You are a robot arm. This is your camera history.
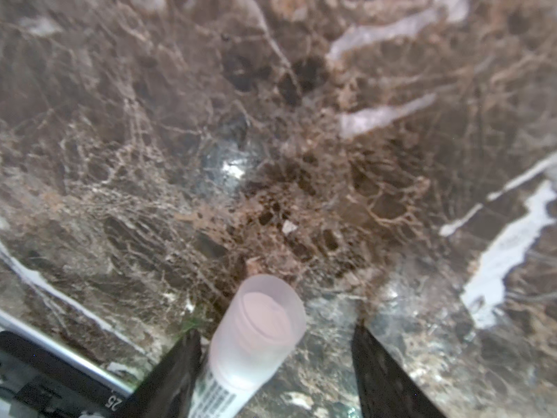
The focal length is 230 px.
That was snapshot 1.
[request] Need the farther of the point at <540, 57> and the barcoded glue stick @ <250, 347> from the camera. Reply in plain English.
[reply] As for the point at <540, 57> and the barcoded glue stick @ <250, 347>, the farther away is the barcoded glue stick @ <250, 347>.
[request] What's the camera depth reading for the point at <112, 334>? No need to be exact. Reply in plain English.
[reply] The estimated depth of the point at <112, 334> from the camera is 122mm.
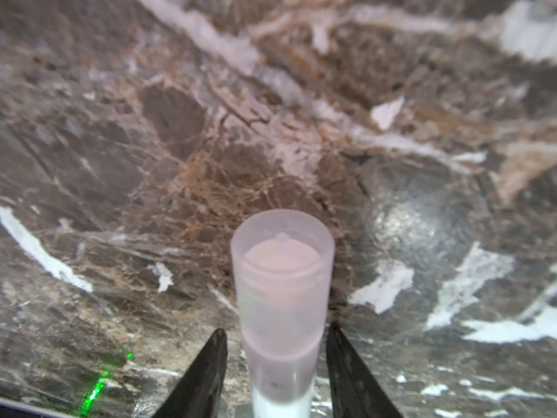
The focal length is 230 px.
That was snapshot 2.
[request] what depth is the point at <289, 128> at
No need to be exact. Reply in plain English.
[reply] From the lens, the point at <289, 128> is about 57mm away.
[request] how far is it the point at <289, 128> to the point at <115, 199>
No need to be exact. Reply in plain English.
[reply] The vector from the point at <289, 128> to the point at <115, 199> has a length of 59mm.
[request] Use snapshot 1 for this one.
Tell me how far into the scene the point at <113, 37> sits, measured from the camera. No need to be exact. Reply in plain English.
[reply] Along the camera's viewing axis, the point at <113, 37> is 63mm out.
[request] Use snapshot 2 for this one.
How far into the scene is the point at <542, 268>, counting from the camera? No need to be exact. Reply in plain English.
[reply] From where the picture was taken, the point at <542, 268> is about 68mm away.
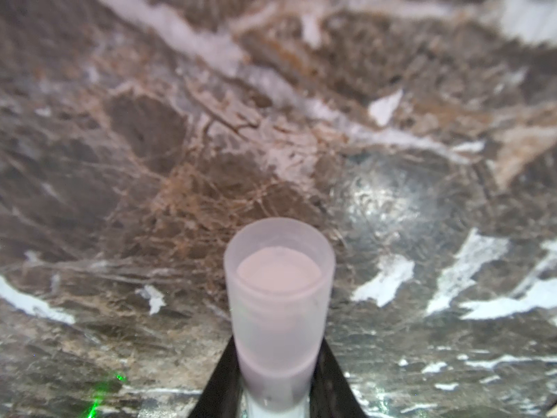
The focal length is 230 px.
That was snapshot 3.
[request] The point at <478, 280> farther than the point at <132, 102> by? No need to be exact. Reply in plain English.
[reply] Along the optical axis, the point at <478, 280> lies beyond the point at <132, 102> by 30mm.
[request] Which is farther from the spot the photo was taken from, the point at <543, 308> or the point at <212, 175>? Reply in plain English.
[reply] Of the pair the point at <543, 308> and the point at <212, 175>, the one farther out is the point at <543, 308>.
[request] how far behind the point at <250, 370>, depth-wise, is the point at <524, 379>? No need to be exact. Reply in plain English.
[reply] The depth gap between the point at <250, 370> and the farther point at <524, 379> is 50mm.
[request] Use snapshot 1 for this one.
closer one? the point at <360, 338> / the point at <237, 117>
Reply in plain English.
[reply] Between the point at <360, 338> and the point at <237, 117>, the one closer to the camera is the point at <237, 117>.
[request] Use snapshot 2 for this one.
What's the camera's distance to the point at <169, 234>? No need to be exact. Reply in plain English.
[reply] Relative to the camera, the point at <169, 234> sits at a depth of 78mm.
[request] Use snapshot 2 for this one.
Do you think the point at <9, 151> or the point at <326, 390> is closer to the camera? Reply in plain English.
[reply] Comparing the point at <9, 151> and the point at <326, 390>, the smaller distance from the camera belongs to the point at <9, 151>.
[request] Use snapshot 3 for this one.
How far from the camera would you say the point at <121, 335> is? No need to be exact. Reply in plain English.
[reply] The range from the camera to the point at <121, 335> is 95mm.
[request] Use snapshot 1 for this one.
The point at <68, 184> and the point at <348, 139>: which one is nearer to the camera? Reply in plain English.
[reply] Of the point at <348, 139> and the point at <68, 184>, the one nearer the lens is the point at <348, 139>.
